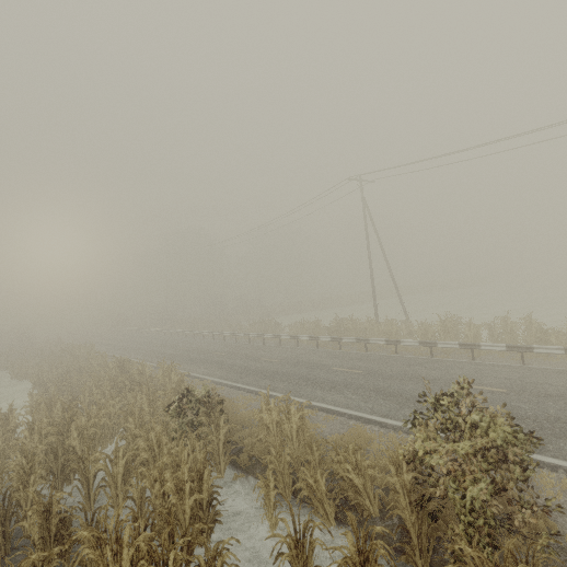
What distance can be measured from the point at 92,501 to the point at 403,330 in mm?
18859

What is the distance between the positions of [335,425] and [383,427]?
61.6 inches

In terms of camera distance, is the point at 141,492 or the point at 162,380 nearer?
the point at 141,492

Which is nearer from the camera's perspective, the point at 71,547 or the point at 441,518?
the point at 441,518

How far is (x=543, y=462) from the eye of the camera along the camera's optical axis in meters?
7.79

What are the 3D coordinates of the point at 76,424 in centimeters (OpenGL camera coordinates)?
(-598, -406, -1046)

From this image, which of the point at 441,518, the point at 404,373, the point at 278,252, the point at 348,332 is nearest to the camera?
the point at 441,518

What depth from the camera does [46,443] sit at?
11.0 m

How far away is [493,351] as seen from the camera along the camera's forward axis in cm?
1741

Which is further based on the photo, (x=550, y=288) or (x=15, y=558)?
(x=550, y=288)

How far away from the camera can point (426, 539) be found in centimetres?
586

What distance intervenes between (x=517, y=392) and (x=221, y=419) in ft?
30.9

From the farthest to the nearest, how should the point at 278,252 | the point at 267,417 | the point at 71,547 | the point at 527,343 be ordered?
1. the point at 278,252
2. the point at 527,343
3. the point at 267,417
4. the point at 71,547

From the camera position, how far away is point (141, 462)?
9.46 m

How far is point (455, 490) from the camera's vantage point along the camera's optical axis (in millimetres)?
5378

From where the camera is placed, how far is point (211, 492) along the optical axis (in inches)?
294

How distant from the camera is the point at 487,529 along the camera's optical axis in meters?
5.18

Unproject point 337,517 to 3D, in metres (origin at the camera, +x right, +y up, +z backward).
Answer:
(1.14, -4.89, -7.51)

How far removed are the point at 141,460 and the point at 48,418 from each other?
205 inches

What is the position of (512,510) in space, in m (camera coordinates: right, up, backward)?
(3.89, -3.85, -6.00)

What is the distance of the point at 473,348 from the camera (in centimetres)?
1574
